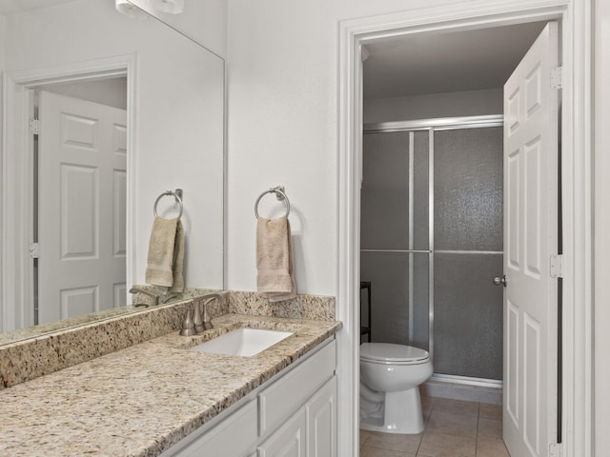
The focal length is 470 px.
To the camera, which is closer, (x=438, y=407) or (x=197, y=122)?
(x=197, y=122)

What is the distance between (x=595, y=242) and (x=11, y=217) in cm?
185

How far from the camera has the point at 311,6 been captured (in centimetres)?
202

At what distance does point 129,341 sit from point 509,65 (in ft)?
10.3

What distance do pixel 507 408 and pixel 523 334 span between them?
1.94ft

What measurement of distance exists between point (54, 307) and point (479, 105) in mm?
3740

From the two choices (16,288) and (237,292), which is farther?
(237,292)

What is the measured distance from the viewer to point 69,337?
4.32 feet

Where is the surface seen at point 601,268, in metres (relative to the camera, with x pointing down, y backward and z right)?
(0.14, -1.61, 1.02)

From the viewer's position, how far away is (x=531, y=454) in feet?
6.81

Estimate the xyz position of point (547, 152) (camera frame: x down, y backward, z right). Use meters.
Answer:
(-0.30, -1.87, 0.97)

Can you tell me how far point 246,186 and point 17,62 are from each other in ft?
3.43

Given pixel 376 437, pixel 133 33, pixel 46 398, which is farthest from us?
pixel 376 437

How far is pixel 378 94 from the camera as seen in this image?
422 centimetres

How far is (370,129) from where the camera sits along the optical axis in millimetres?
3641

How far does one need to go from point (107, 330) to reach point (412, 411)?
2028mm

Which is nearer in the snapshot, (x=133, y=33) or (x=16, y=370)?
(x=16, y=370)

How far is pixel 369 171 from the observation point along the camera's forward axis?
3670 millimetres

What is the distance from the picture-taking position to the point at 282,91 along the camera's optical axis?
6.73ft

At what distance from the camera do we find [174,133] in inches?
73.0

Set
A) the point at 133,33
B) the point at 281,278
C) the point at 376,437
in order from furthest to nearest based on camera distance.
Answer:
the point at 376,437
the point at 281,278
the point at 133,33

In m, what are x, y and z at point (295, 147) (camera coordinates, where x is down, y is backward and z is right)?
(-0.35, -2.03, -0.04)

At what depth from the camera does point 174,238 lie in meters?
1.87
